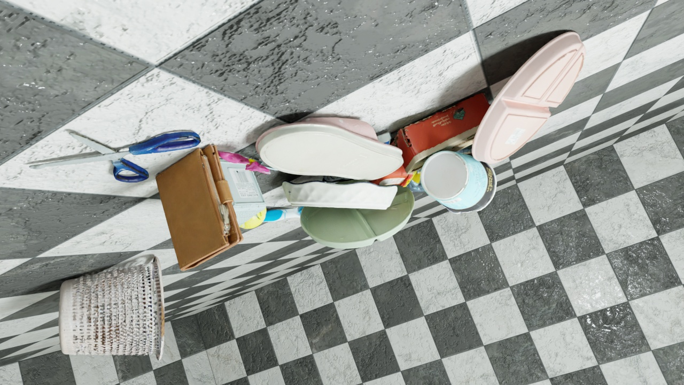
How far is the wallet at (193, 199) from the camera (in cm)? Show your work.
Edges: (185, 156), (214, 256)
True span parallel to the image plane ≈ 13.2 cm
Apparent span = √((214 - 185)² + (256 - 156)²) = 104 px
Focal length ≈ 490 px
Depth = focal length × true span / apparent span = 490 × 13.2 / 104 = 62.2 cm
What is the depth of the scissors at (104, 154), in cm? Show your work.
Edges: (30, 166), (200, 138)
True span parallel to the image plane ≈ 19.0 cm
Apparent span = √((200 - 30)² + (166 - 138)²) = 172 px
Depth = focal length × true span / apparent span = 490 × 19.0 / 172 = 54.1 cm
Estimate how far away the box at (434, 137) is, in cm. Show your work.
Edges: (392, 144), (487, 99)
True span parallel to the image plane ≈ 17.9 cm
Apparent span = √((487 - 392)² + (144 - 99)²) = 105 px
Depth = focal length × true span / apparent span = 490 × 17.9 / 105 = 83.5 cm
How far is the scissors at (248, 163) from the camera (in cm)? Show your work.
Edges: (218, 152), (270, 172)
True span parallel to the image plane ≈ 7.7 cm
Apparent span = √((270 - 218)² + (172 - 152)²) = 56 px
Depth = focal length × true span / apparent span = 490 × 7.7 / 56 = 67.4 cm
